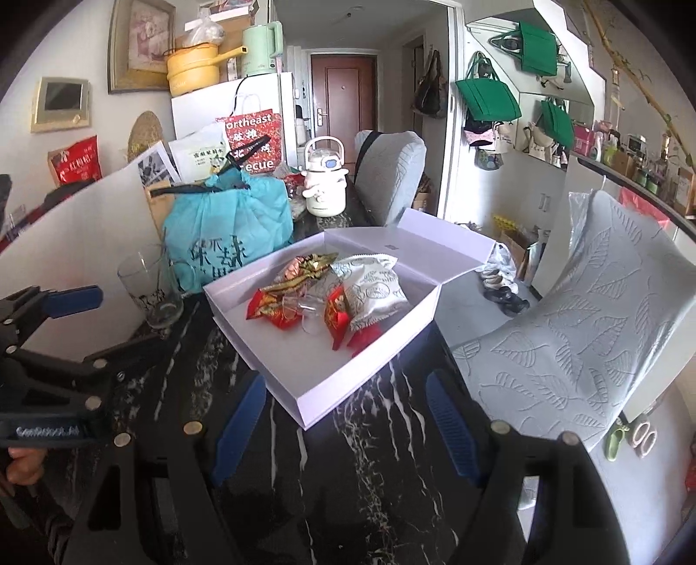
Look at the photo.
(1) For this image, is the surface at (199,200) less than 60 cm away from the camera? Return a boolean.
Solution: True
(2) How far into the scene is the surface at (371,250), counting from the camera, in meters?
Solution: 0.388 m
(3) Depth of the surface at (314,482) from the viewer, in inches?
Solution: 7.9 in
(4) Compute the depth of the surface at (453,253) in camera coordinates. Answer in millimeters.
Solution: 477 mm
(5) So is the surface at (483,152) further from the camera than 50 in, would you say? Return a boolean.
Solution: True
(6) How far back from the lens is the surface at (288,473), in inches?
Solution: 8.2 in
